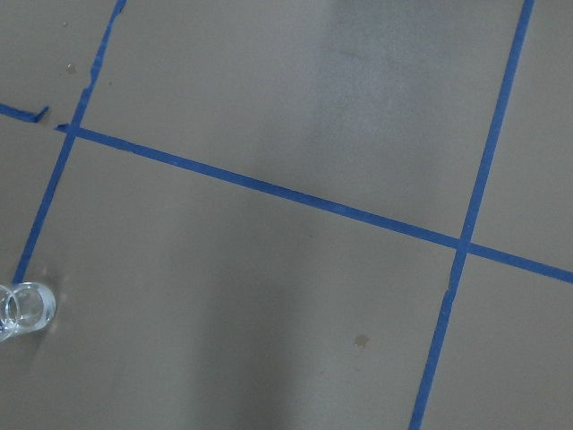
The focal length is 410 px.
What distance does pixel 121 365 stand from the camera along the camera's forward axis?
1.291ft

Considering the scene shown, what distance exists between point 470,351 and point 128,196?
1.174 ft

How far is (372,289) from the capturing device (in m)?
0.391

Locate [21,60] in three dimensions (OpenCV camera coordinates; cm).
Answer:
(-27.8, -16.0, 43.1)

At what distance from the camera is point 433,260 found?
39.1 centimetres

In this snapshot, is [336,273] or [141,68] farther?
[141,68]

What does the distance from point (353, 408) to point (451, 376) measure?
9.5 cm

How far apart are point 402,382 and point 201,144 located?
0.974ft

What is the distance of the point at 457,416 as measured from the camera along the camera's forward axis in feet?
1.232

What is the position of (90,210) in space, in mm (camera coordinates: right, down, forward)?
(-195, -3, 411)

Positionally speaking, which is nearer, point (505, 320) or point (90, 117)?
point (505, 320)

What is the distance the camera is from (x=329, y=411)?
0.381 meters

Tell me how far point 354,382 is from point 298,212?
166mm

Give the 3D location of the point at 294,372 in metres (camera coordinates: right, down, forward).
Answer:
(0.006, 0.148, 0.386)

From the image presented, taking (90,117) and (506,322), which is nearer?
(506,322)

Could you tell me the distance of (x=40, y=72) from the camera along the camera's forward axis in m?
0.429

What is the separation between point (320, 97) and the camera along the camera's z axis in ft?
1.355

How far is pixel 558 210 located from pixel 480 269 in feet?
0.305

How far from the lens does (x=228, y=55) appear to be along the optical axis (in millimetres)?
422

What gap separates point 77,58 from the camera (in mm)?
429

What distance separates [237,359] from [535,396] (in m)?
0.274
